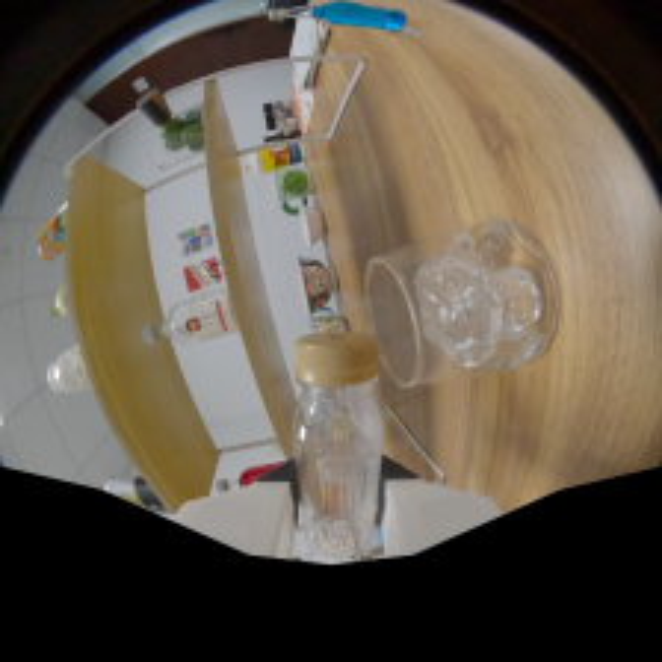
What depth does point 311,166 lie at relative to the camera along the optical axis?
1.715 feet

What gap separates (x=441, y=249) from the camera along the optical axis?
0.318ft

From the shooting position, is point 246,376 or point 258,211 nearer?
point 258,211

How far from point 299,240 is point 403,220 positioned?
1.844 m

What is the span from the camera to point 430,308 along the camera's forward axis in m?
0.090

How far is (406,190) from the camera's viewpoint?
19.6cm

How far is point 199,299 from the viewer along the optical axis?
18.5 centimetres

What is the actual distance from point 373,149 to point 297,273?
1.809m

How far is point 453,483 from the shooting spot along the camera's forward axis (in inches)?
9.17

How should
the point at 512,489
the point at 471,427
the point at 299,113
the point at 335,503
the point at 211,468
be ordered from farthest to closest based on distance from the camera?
the point at 299,113 → the point at 211,468 → the point at 471,427 → the point at 512,489 → the point at 335,503

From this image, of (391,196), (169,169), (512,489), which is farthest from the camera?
(169,169)

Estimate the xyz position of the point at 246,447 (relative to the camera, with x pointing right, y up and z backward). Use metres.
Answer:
(-0.149, -0.203, -0.407)

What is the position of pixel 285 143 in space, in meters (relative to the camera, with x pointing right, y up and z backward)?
(-0.071, 0.294, -0.315)

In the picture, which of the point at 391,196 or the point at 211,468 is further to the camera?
the point at 211,468

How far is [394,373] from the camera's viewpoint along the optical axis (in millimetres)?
130

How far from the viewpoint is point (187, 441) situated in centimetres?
30.8

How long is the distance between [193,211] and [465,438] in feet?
7.329

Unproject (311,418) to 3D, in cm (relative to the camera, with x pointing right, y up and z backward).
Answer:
(-0.7, -3.3, -9.6)

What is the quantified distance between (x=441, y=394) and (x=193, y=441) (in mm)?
345

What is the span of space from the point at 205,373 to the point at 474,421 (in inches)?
86.69

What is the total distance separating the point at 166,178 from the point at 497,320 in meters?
0.450

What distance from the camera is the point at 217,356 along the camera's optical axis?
1.998 metres
